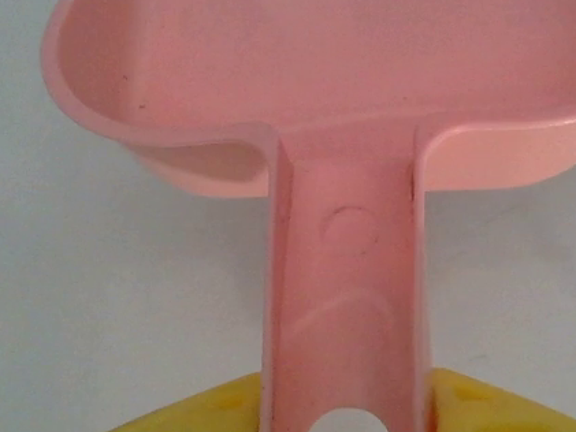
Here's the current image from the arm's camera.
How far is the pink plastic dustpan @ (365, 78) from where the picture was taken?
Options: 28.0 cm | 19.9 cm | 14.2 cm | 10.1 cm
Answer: 14.2 cm
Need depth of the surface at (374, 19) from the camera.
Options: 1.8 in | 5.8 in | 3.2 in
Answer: 5.8 in
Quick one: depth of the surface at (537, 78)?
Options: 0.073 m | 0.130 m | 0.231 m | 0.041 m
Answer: 0.130 m
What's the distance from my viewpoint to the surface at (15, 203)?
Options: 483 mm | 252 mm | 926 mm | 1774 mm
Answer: 252 mm
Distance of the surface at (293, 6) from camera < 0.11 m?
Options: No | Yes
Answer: No
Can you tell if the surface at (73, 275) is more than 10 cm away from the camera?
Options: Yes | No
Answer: Yes
